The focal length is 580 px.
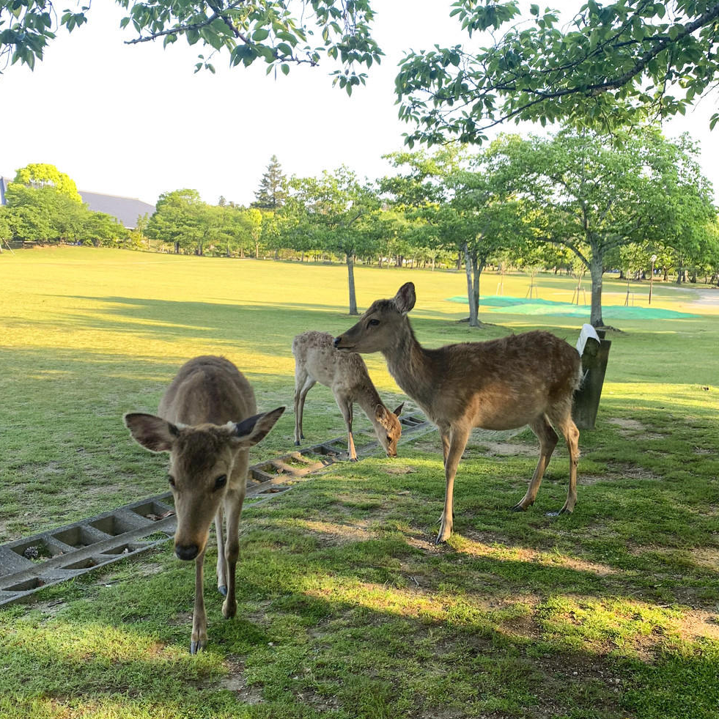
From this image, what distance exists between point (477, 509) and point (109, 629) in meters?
3.37

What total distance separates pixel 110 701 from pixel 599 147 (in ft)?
90.5

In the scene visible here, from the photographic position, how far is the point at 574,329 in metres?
24.3

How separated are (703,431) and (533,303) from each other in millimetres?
36936

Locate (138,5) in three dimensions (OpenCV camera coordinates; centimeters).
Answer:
(-220, -352, 579)

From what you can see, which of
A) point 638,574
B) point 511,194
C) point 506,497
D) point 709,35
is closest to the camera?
point 638,574

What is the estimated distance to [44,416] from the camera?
8.68 metres

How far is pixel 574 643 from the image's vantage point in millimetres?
3292

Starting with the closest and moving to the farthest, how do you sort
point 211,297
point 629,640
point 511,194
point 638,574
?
1. point 629,640
2. point 638,574
3. point 511,194
4. point 211,297

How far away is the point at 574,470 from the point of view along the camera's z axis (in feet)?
17.7

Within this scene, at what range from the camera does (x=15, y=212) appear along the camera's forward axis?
258 feet

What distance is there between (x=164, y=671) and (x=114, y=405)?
287 inches

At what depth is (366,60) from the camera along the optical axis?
6.76 meters

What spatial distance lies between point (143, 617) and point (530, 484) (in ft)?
12.6

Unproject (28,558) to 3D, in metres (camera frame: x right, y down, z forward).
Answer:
(-2.58, 1.55, 4.48)

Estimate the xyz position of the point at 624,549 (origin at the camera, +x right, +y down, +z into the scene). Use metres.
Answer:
(2.12, 1.52, 4.57)

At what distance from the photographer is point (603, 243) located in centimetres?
2675

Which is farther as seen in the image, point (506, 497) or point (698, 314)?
point (698, 314)

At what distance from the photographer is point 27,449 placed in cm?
707

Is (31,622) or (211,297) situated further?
(211,297)

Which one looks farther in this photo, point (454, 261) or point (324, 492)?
point (454, 261)

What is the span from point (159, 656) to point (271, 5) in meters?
6.51

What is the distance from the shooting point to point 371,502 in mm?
5678
